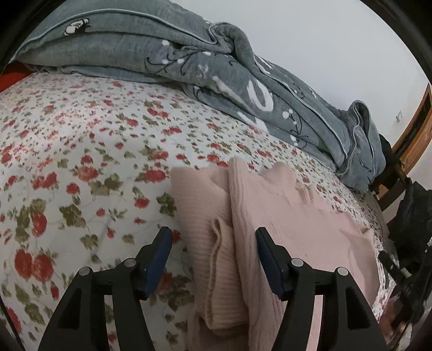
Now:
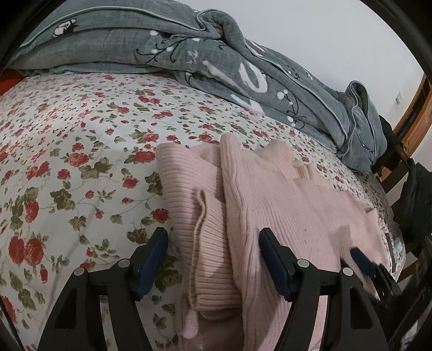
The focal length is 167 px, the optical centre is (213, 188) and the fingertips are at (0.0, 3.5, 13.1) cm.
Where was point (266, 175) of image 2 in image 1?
[271, 199]
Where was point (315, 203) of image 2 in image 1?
[316, 227]
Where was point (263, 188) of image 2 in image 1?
[269, 212]
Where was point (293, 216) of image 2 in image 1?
[296, 241]
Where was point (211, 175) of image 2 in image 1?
[220, 199]
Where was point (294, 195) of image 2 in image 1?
[296, 219]
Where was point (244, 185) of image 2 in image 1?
[252, 210]
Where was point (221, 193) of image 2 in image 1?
[229, 217]
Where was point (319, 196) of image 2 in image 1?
[318, 220]
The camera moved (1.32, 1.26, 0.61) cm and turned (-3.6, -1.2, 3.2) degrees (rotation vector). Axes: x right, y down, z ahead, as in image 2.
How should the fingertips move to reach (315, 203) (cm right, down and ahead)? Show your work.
In image 1: (316, 227)
Lens distortion: too large to triangulate
Depth by eye ≈ 19.6 cm
Right of the camera ≈ 13.9 cm
Down from the camera ≈ 2.1 cm
From the fingertips = (right, down, depth) − fingertips = (13.9, 2.1, 19.6) − (0.0, 3.5, 13.1) = (13.9, -1.4, 6.5) cm
Between the fingers? no
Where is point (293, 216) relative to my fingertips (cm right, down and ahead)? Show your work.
In image 1: (296, 241)
Lens distortion: too large to triangulate
Depth by eye ≈ 14.3 cm
Right of the camera ≈ 7.6 cm
Down from the camera ≈ 2.7 cm
From the fingertips = (right, down, depth) − fingertips = (7.6, 2.7, 14.3) − (0.0, 3.5, 13.1) = (7.6, -0.8, 1.2) cm
Between the fingers? no
